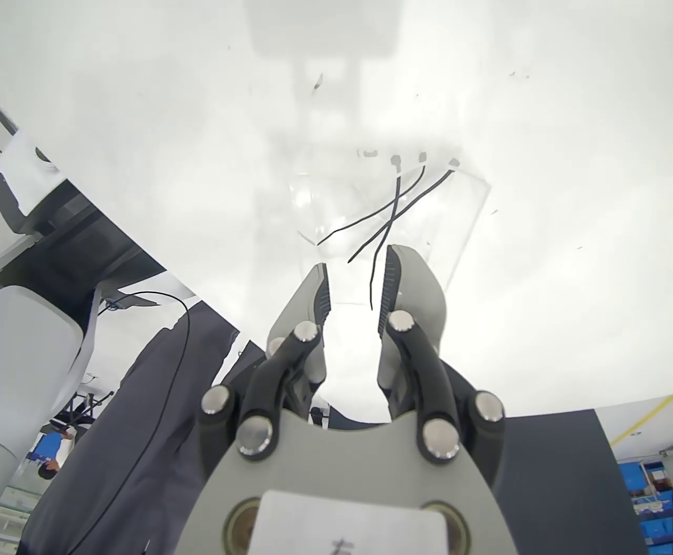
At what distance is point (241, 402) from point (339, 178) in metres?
0.127

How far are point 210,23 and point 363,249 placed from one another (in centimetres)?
15.0

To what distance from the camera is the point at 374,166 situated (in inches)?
5.83

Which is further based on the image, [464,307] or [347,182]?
[464,307]

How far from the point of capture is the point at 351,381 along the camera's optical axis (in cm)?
36.6

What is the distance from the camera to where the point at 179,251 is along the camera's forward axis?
205 millimetres

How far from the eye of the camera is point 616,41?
101 mm

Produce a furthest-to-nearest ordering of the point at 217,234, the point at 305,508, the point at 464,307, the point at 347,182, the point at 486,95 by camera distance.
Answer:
the point at 464,307 > the point at 217,234 > the point at 347,182 > the point at 486,95 > the point at 305,508

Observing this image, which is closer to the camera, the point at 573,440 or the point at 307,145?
the point at 307,145

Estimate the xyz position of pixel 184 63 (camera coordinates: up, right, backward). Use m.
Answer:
(0.098, -0.082, -0.117)

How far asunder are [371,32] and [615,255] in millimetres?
224

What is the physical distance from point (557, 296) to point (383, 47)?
0.232 metres

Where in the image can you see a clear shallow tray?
(468, 221)

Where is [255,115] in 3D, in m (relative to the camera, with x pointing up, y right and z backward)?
(0.079, -0.050, -0.133)

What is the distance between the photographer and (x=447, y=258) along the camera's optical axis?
7.59 inches

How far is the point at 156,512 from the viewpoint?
422 mm

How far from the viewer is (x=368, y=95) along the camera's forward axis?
0.124 meters

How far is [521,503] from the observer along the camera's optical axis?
1.682 feet
